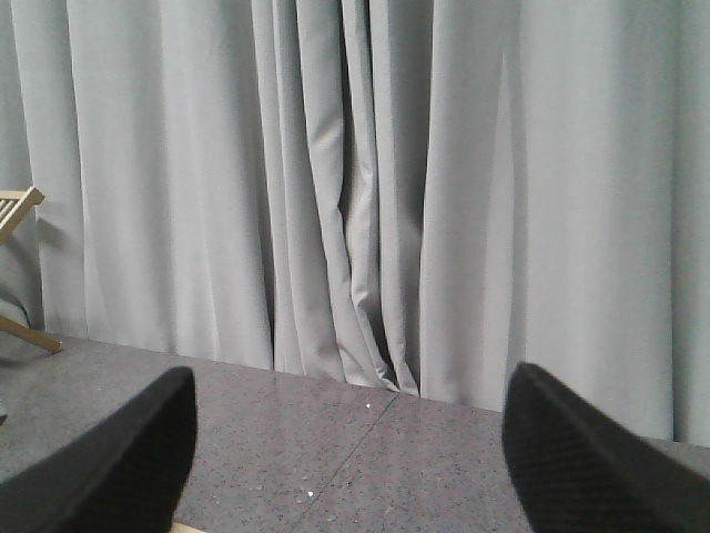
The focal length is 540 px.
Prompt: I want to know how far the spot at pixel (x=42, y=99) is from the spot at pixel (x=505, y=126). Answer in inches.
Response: 28.6

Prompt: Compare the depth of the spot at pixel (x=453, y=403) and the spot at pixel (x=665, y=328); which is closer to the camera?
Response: spot at pixel (x=665, y=328)

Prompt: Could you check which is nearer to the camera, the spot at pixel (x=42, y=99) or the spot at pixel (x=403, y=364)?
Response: spot at pixel (x=403, y=364)

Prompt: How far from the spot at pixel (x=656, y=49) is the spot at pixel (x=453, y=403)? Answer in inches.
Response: 18.0

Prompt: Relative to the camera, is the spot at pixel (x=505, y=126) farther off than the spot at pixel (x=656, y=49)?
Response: yes

